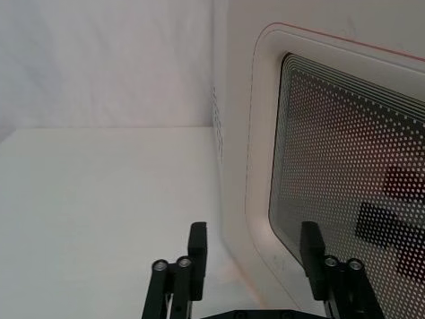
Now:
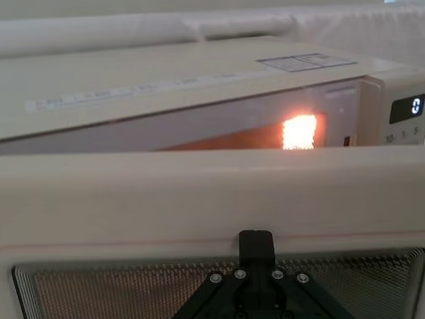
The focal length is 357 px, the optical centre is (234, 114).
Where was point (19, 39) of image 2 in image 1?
out of view
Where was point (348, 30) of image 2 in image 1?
out of view
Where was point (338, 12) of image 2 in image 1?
out of view
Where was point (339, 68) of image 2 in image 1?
out of view
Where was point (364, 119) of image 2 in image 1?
out of view
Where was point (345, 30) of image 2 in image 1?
out of view
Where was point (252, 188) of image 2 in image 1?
out of view
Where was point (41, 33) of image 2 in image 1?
out of view
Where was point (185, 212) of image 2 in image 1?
out of view
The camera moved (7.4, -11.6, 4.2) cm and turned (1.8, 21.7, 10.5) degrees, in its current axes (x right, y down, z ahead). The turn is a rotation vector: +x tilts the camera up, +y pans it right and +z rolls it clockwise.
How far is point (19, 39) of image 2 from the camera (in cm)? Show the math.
In image 1: out of view, so can't triangulate
Depth ≈ 42.3 cm
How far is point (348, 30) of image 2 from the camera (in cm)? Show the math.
In image 1: out of view, so can't triangulate
Depth ≈ 69.3 cm
